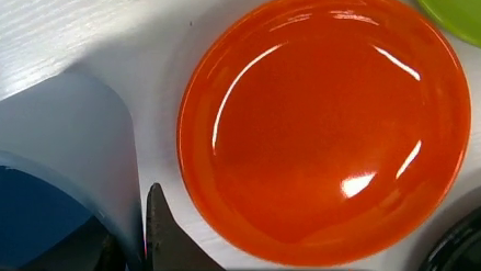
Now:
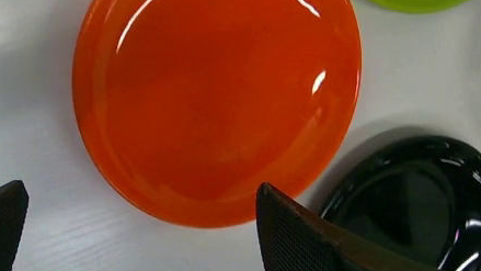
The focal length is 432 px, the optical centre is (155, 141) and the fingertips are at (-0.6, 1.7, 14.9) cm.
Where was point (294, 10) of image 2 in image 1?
[389, 74]
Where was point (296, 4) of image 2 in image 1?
[392, 67]
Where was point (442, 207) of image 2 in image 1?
out of view
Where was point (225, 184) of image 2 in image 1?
[302, 233]
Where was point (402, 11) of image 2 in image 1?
out of view
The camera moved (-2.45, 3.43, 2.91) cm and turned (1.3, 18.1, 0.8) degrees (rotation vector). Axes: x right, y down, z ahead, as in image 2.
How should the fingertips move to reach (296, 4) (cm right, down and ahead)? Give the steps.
Match in image 1: (392, 67)
Lens distortion: small
Corrected for the turn = (392, 67) rotated by (-1.3, -18.1, -0.8) degrees = (235, 82)
Shift in y = 82 − 4 = 78 px
Pixels from centre = 82 − 141 = -59 px
Depth = (focal length × move down − pixels from centre × move ahead) / shift = (432 × 3.43 − (-59) × 2.91) / 78 = (1481.76 − (-171.69)) / 78 = 1653.45 / 78 = 21.2 cm
Right of the camera = (x − centre x) × depth / focal length = (296 − 155) × 21.2 / 432 = 6.9 cm
Down from the camera = (y − centre y) × depth / focal length = (4 − 141) × 21.2 / 432 = -6.7 cm
From the fingertips = (right, down, depth) − fingertips = (6.9, -6.7, 21.2) − (-0.6, 1.7, 14.9) = (7.5, -8.4, 6.3) cm
Between the fingers? no
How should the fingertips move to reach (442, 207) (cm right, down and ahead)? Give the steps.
Match in image 1: out of view, so can't triangulate
Depth ≈ 27.9 cm
Right of the camera ≈ 18.8 cm
Down from the camera ≈ 4.4 cm
From the fingertips = (right, down, depth) − fingertips = (18.8, 4.4, 27.9) − (-0.6, 1.7, 14.9) = (19.4, 2.7, 13.0) cm
Between the fingers? no
